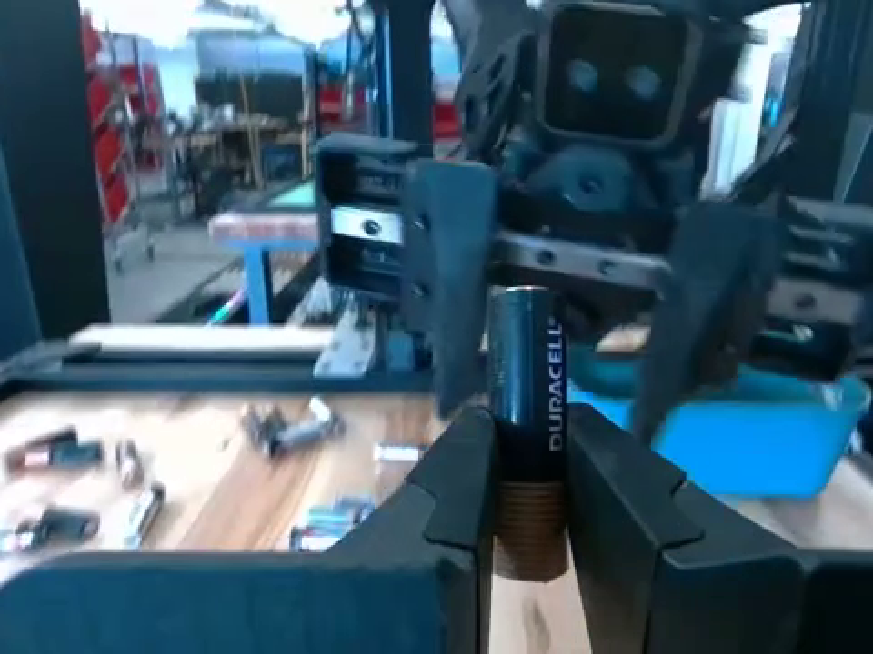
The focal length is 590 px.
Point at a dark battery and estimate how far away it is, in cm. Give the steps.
Location: (526, 335)
Endpoints: (525, 287), (530, 480)
Apparent size = √((530 − 525)² + (480 − 287)²) = 193 px
Real size ≈ 3.1 cm
Distance from the camera = focal length × real size / apparent size = 590 × 3.1 / 193 = 9.5 cm
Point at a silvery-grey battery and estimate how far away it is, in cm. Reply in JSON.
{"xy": [146, 507], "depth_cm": 38.6}
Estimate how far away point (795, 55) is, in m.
0.475
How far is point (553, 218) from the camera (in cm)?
19.0
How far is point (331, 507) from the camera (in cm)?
37.9
